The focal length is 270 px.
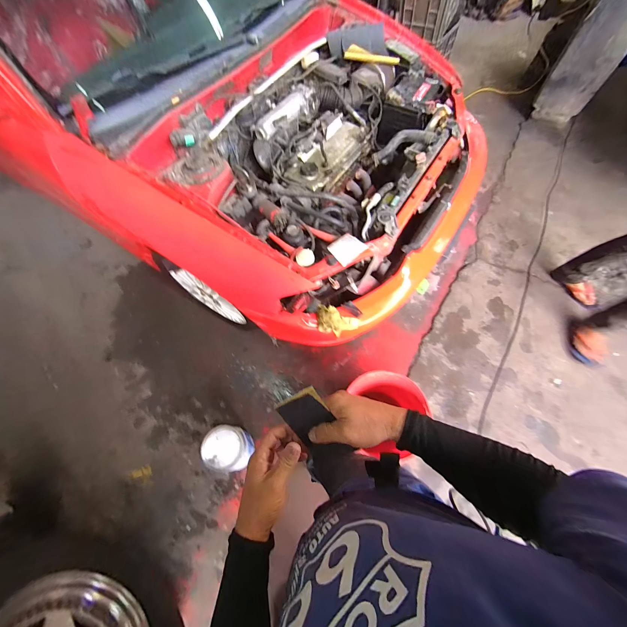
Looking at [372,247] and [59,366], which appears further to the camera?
[59,366]

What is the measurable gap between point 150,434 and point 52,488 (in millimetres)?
427

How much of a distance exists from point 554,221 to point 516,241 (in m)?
0.247

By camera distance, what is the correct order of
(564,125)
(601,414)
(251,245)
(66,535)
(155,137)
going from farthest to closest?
(564,125) > (601,414) > (66,535) > (155,137) > (251,245)

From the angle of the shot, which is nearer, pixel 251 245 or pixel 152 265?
pixel 251 245

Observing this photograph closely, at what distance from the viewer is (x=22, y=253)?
5.602ft

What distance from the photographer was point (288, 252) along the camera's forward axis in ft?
2.987

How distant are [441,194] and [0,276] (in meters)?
2.501

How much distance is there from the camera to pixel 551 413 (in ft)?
4.150

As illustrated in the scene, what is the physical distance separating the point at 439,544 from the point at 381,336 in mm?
1217

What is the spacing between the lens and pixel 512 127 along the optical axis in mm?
1891

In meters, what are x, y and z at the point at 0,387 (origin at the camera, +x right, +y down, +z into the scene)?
(-1.548, 0.366, 1.326)

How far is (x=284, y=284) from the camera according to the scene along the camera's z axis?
0.891 m

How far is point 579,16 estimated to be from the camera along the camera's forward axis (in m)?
1.527

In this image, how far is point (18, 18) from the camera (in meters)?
1.344

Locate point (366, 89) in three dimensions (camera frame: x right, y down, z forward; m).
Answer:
(0.228, -0.970, 1.159)

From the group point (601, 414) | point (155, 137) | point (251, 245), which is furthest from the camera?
point (601, 414)

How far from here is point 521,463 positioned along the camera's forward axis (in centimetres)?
30.2

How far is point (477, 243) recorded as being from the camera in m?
1.604

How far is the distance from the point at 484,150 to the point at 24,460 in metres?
2.481

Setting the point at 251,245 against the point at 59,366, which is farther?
the point at 59,366

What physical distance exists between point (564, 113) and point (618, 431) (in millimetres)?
1874

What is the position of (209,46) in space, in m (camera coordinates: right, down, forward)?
(-0.380, -0.972, 0.977)
